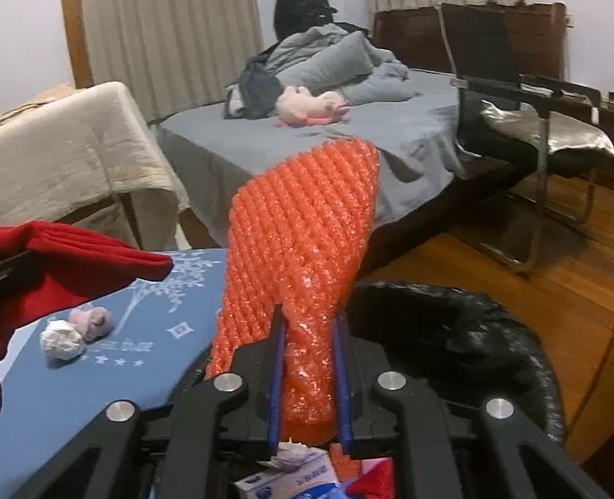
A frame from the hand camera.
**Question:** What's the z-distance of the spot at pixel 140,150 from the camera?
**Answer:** 736 mm.

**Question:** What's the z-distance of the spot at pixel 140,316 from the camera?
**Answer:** 426 mm.

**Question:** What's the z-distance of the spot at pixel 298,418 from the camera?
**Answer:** 96 mm.

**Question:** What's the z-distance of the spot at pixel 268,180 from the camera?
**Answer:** 180 mm.

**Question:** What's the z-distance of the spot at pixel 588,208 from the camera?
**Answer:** 1166 mm.

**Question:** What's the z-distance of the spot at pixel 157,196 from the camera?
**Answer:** 801 mm.

